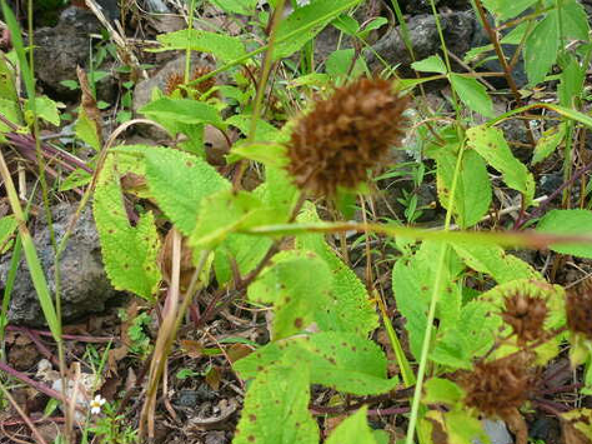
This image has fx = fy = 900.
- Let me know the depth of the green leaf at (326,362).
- Its depth is about 37.8 centimeters.
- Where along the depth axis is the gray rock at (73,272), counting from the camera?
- Approximately 49.6 centimeters.
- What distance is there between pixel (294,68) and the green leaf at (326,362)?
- roughly 27.9 centimeters
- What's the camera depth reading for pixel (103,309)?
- About 51.0 centimeters.
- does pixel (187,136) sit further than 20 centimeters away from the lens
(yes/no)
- yes
